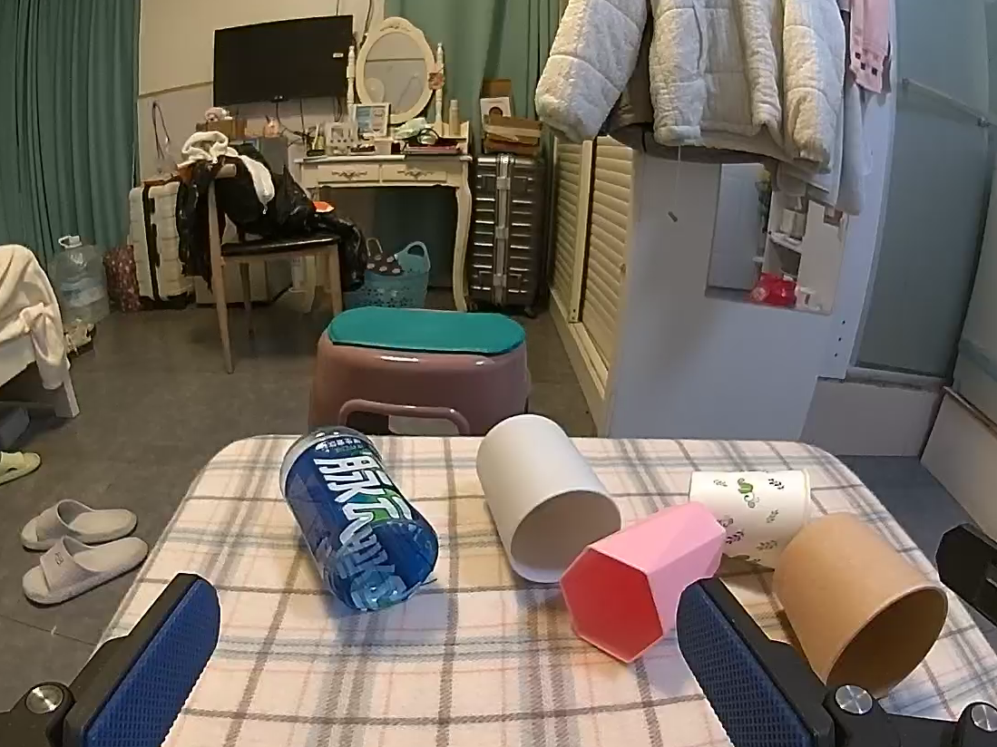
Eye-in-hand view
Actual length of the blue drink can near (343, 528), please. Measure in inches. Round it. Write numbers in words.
Five inches.
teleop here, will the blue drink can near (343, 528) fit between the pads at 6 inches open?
Yes.
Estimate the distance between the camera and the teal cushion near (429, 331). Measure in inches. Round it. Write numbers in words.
Thirty-four inches.
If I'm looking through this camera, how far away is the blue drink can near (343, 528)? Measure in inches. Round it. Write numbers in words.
Eleven inches.
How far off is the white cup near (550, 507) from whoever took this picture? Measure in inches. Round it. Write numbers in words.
Twelve inches.
